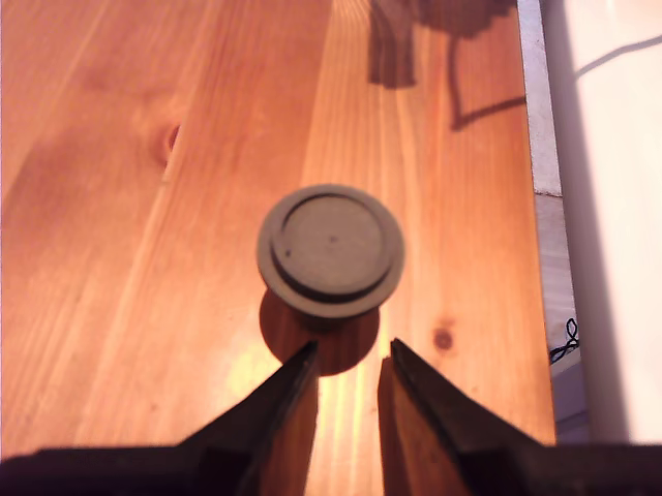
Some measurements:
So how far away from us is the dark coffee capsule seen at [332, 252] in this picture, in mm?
105 millimeters.
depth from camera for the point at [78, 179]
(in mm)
161 millimeters.
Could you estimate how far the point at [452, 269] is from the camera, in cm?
15.9 centimeters.
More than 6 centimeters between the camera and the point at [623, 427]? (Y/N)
Y.
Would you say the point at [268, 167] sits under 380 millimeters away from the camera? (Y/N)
Y.
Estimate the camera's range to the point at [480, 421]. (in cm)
8.6 centimeters.
